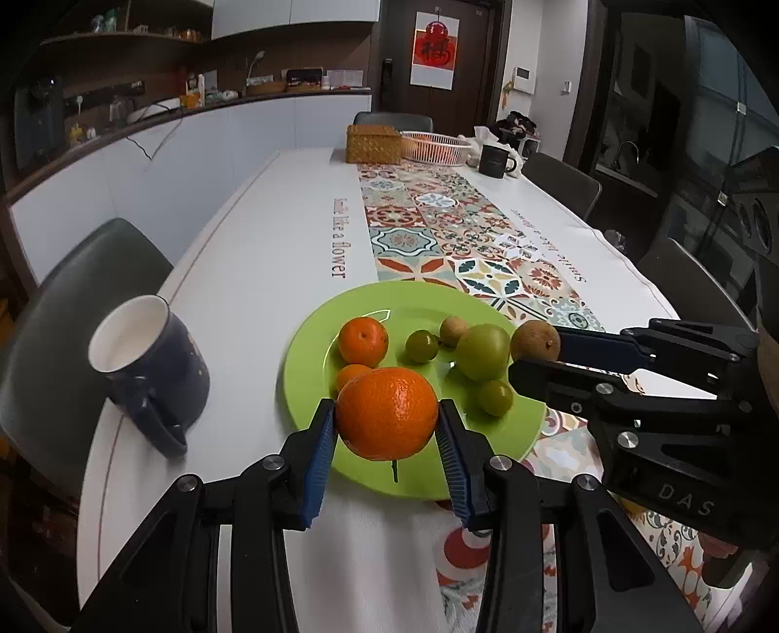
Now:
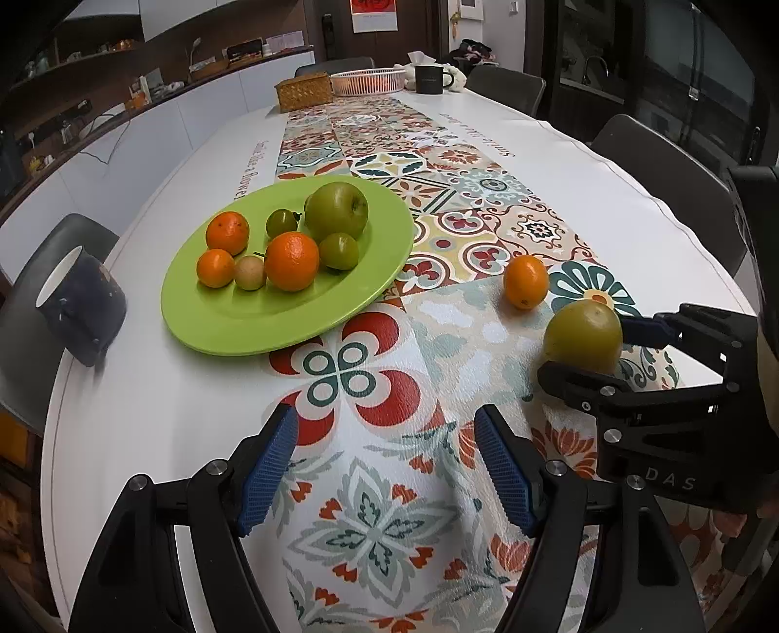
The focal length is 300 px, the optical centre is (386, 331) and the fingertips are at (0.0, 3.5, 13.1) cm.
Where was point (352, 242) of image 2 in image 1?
[508, 393]
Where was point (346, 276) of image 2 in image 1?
[500, 424]
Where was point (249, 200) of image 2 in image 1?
[367, 295]
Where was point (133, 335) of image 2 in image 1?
[219, 417]
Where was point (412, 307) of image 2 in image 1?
[540, 452]
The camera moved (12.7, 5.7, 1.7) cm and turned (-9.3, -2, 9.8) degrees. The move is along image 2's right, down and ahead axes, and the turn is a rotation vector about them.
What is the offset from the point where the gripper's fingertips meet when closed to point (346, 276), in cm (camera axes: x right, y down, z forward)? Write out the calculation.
In image 1: (500, 424)
Lens distortion: small
Corrected for the turn = (500, 424) rotated by (9.3, 2, -9.8) degrees = (518, 353)
Parallax in x = 518 - 346 = 172 px
Pixels from centre = 518 - 386 = 132 px
Depth = (focal length · move right - pixels from centre · move ahead) / parallax = (300 · 12.7 - 132 · 1.7) / 172 = (3810 - 224.4) / 172 = 3585.6 / 172 = 20.8 cm
Right of the camera = (x - centre x) · depth / focal length = (346 - 386) · 20.8 / 300 = -2.8 cm
Down from the camera = (y - centre y) · depth / focal length = (276 - 331) · 20.8 / 300 = -3.8 cm
From the fingertips = (right, down, depth) - fingertips = (-2.8, -3.8, 20.8) - (0.0, 3.5, 13.1) = (-2.8, -7.3, 7.7) cm
Between the fingers? no
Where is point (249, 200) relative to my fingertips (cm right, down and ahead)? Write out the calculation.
In image 1: (367, 295)
Lens distortion: too large to triangulate
Depth ≈ 27.1 cm
Right of the camera ≈ -14.4 cm
Down from the camera ≈ -13.8 cm
From the fingertips = (right, down, depth) - fingertips = (-14.4, -13.8, 27.1) - (0.0, 3.5, 13.1) = (-14.4, -17.3, 14.0) cm
Between the fingers? no
